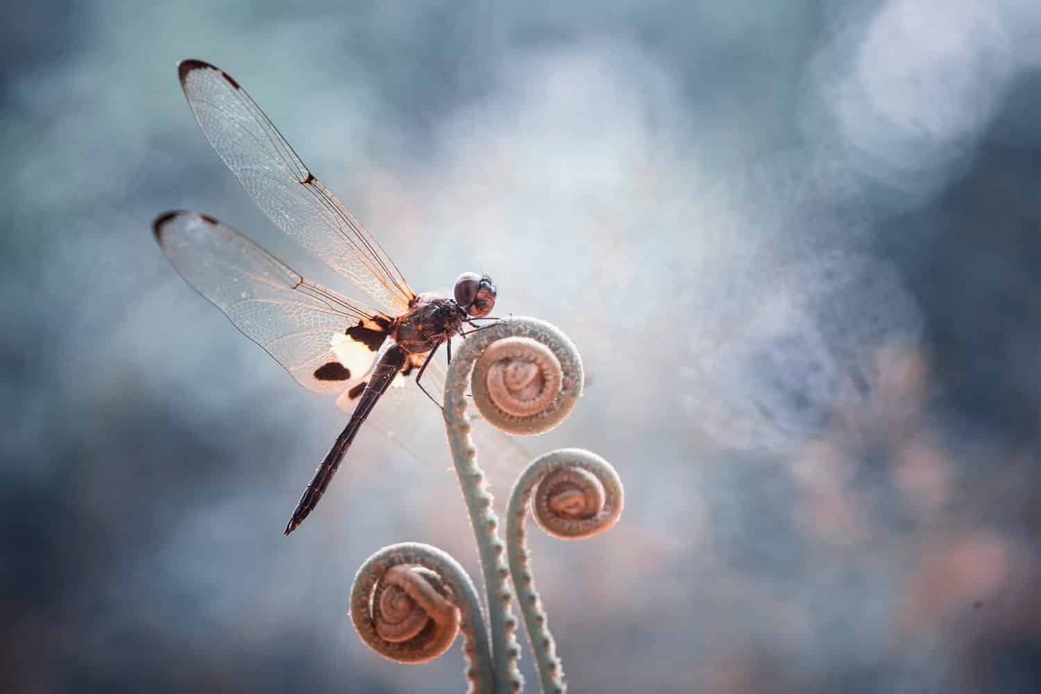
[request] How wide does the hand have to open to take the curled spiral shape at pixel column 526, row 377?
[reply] 1.2 cm
